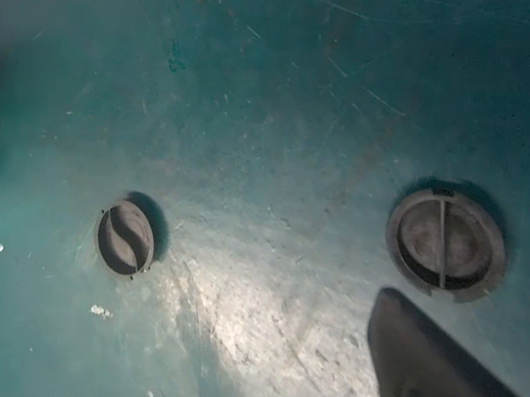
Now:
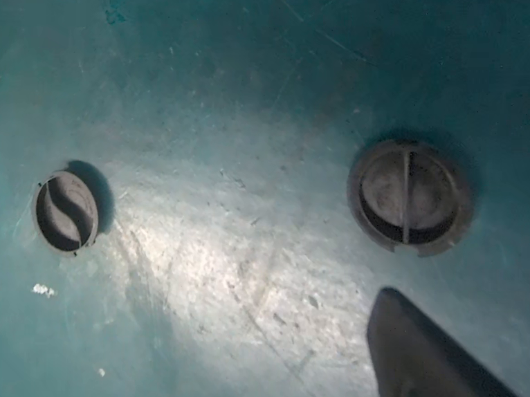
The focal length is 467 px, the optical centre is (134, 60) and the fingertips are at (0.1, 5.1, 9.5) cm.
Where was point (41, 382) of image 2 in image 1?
out of view
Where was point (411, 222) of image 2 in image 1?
[447, 270]
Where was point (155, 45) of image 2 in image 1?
[211, 92]
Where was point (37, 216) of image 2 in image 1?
[98, 240]
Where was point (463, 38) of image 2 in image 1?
[496, 99]
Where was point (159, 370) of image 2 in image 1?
out of view
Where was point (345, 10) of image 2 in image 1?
[386, 68]
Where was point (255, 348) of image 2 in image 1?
[297, 383]
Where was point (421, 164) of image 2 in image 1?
[456, 214]
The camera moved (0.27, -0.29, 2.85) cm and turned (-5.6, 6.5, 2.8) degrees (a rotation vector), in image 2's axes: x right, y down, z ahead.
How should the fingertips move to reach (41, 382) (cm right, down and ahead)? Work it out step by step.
Match in image 1: out of view, so can't triangulate
Estimated depth ≈ 22.5 cm
Right of the camera ≈ -4.5 cm
Down from the camera ≈ 14.5 cm
Offset = (right, down, depth) - fingertips = (-4.5, 14.5, 22.5) - (0.1, 5.1, 9.5) = (-4.6, 9.4, 13.0) cm
Would the fingertips close on that exact spot? no
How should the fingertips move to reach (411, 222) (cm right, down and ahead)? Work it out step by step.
Match in image 1: (447, 270)
Lens distortion: small
With the camera's turn undone = (447, 270) rotated by (5.6, -6.5, -2.8) degrees = (374, 193)
Parallax in x = 374 - 411 = -37 px
Pixels from centre = 374 - 134 = 240 px
Depth = (focal length · move right - pixels from centre · move ahead) / parallax = (467 · 0.27 - 240 · 2.85) / (-37) = (126.09 - 684) / (-37) = -557.91 / (-37) = 15.1 cm
Right of the camera ≈ 9.0 cm
Down from the camera ≈ 4.9 cm
Offset = (right, down, depth) - fingertips = (9.0, 4.9, 15.1) - (0.1, 5.1, 9.5) = (8.9, -0.2, 5.6) cm
Would the fingertips close on that exact spot? no
